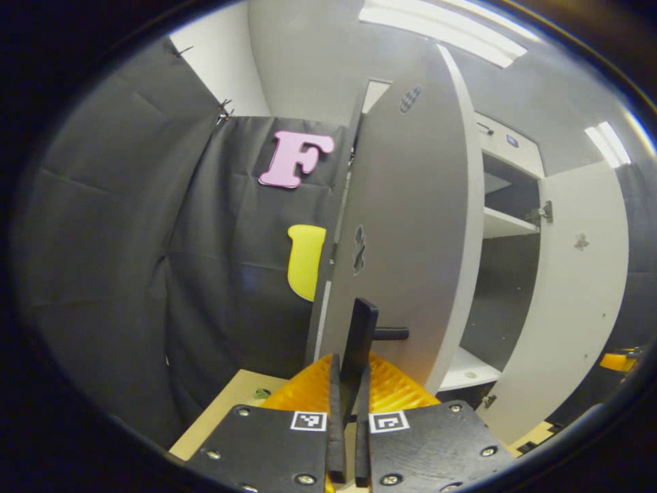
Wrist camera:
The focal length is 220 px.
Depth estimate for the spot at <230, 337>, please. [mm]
770 millimeters
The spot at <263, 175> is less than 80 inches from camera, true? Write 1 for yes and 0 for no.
1
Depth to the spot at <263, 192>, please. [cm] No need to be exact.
83 centimeters
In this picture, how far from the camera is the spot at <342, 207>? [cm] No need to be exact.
34 centimeters
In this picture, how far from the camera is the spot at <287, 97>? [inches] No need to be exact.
81 inches
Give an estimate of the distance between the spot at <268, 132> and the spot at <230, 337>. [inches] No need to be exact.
42 inches
